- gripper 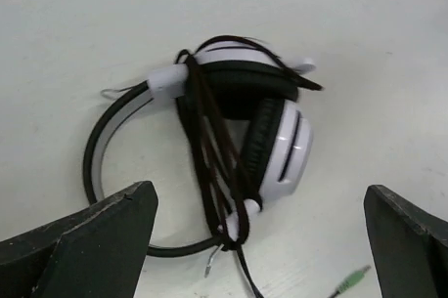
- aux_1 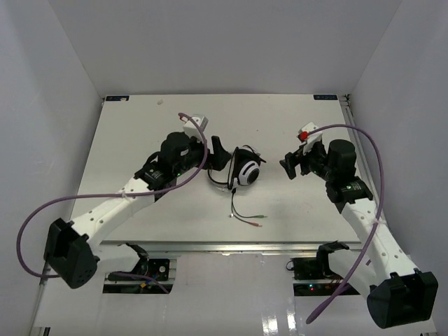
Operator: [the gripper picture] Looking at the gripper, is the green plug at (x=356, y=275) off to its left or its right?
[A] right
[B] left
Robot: [A]
